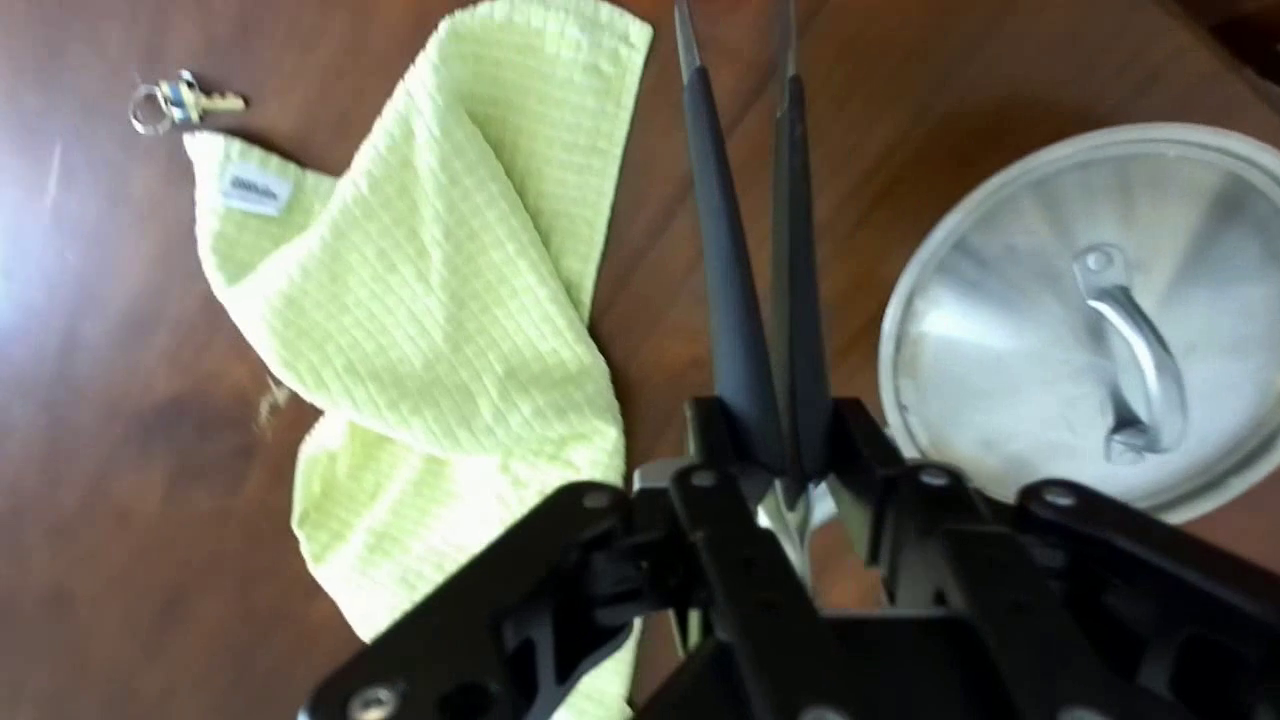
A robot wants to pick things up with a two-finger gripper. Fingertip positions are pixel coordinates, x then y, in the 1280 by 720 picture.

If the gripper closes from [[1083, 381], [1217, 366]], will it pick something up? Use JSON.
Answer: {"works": true}

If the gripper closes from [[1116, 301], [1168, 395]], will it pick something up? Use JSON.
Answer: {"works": false, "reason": "too_narrow"}

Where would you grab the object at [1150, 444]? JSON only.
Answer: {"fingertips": [[1099, 382], [1199, 359]]}

